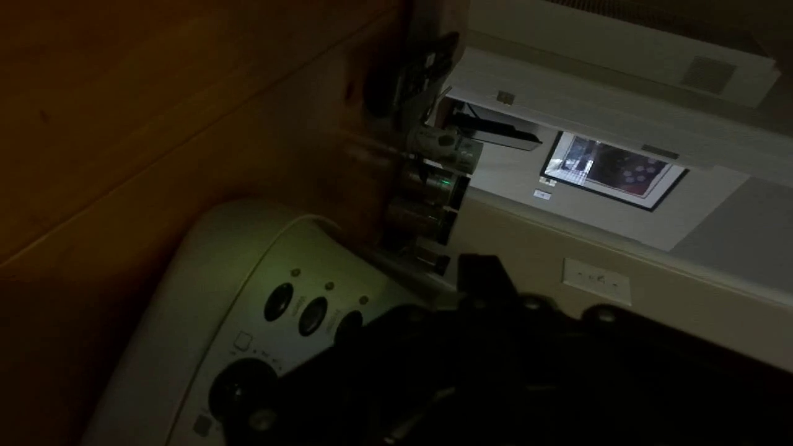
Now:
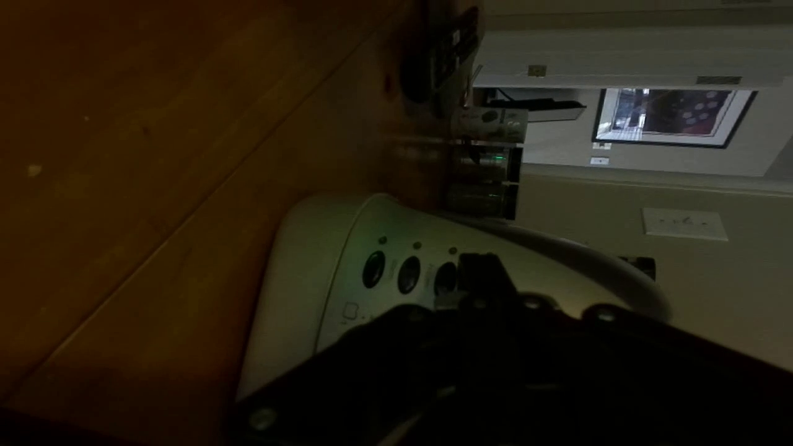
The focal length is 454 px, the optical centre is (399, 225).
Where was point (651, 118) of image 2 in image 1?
[596, 167]
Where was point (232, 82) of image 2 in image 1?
[168, 72]
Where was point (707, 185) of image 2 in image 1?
[626, 250]
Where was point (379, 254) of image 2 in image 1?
[288, 286]
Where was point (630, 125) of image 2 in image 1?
[578, 168]
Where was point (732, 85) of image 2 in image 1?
[670, 159]
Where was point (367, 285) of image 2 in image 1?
[267, 317]
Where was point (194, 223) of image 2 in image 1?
[87, 217]
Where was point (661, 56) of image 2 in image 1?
[618, 116]
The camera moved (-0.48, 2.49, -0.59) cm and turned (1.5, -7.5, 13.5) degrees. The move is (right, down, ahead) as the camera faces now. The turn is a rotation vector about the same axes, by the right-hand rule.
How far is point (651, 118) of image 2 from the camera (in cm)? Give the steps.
Match in image 1: (596, 167)
Lens distortion: small
Without the rotation = (596, 167) rotated by (-1.5, 7.5, -13.5) degrees = (650, 121)
Shift in y = 121 - 118 = 3 px, too small to triangulate
Depth by eye ≈ 258.6 cm
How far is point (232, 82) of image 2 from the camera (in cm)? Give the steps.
Match in image 1: (168, 72)
Lens distortion: small
Without the rotation = (168, 72) rotated by (-1.5, 7.5, -13.5) degrees = (214, 141)
Shift in y = 141 - 82 = 59 px
Pixels from centre = 141 - 225 = -84 px
Depth = (focal length * move down - pixels from centre * move ahead) / shift = (454 * 2.49 - (-84) * (-0.59)) / 59 = (1130.46 - 49.56) / 59 = 1080.9 / 59 = 18.3 cm
